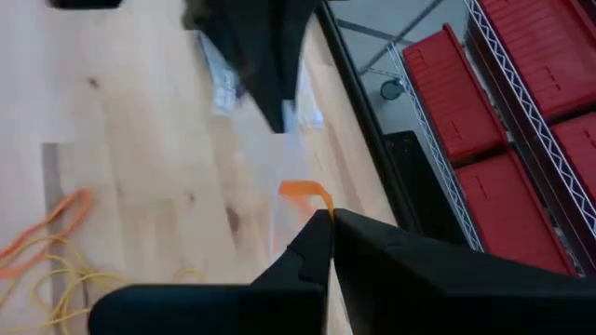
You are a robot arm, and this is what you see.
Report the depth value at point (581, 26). Approximately 0.91 m.
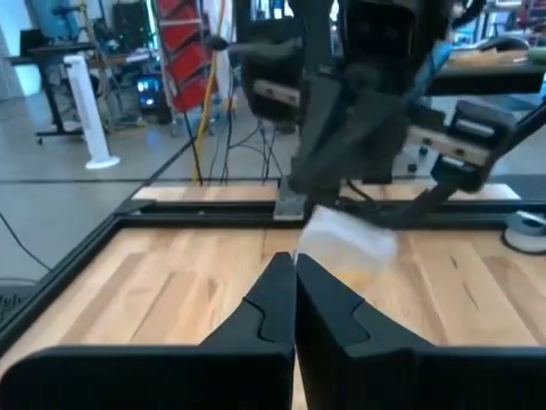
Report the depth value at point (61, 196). Approximately 2.66 m.
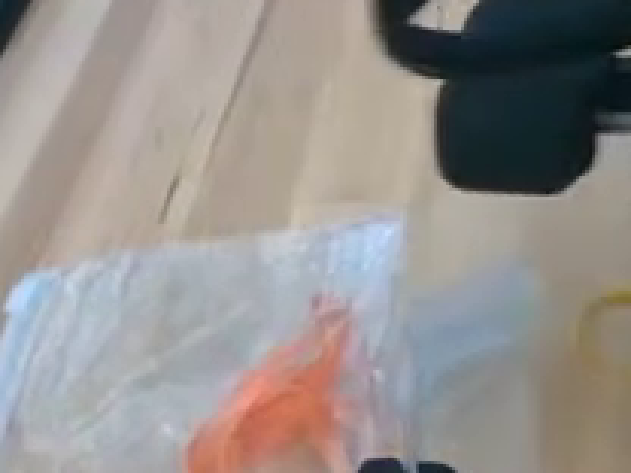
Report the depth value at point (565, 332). Approximately 0.30 m.
